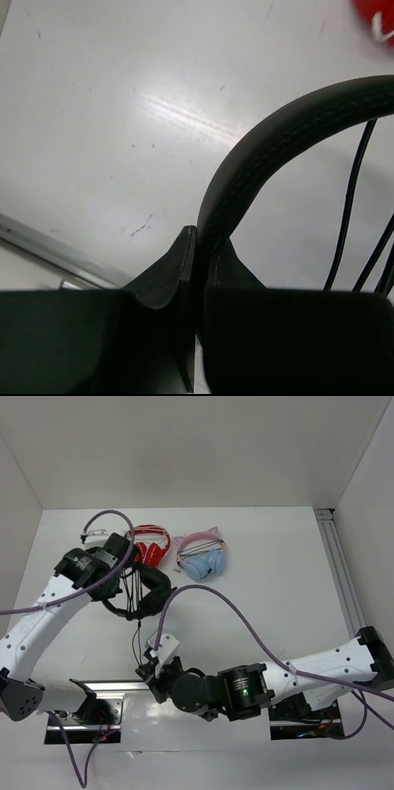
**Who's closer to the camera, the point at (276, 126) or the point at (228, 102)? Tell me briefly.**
Should be the point at (276, 126).

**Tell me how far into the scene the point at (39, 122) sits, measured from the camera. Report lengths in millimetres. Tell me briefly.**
433 millimeters, roughly.

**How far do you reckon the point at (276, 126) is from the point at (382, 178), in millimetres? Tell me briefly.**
It comes to 334 millimeters.

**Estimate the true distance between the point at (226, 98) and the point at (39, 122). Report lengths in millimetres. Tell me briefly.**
About 246 millimeters apart.

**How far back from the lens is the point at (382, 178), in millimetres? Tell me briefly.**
370 millimeters.

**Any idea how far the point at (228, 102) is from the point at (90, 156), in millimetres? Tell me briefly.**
Best guess: 189 millimeters.

